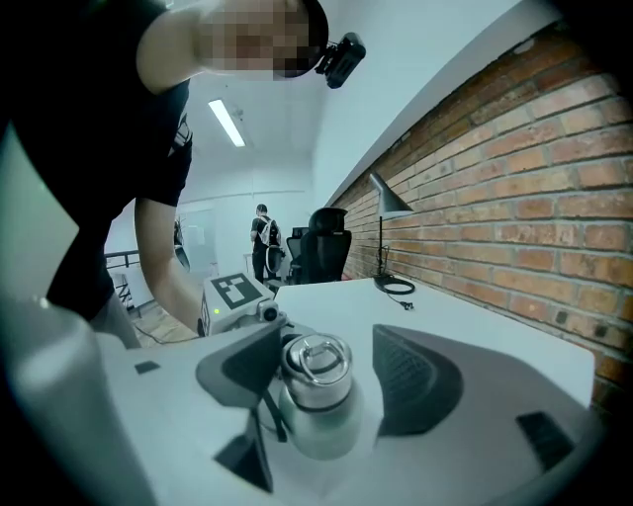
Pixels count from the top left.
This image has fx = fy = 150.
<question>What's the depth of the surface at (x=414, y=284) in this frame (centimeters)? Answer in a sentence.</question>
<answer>From the viewpoint of this photo, the surface at (x=414, y=284) is 56.1 cm away.</answer>
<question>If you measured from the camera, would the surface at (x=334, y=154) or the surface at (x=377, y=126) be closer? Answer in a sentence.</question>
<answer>Between the surface at (x=334, y=154) and the surface at (x=377, y=126), the one that comes first in depth is the surface at (x=377, y=126).</answer>
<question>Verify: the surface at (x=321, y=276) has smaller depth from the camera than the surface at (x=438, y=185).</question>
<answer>no</answer>
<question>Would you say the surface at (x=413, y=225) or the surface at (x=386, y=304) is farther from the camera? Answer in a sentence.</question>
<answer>In this photo, of the surface at (x=413, y=225) and the surface at (x=386, y=304), the more distant one is the surface at (x=413, y=225).</answer>
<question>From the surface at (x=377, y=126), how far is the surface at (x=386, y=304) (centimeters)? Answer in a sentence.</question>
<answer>The direct distance between the surface at (x=377, y=126) and the surface at (x=386, y=304) works out to 75.4 cm.</answer>
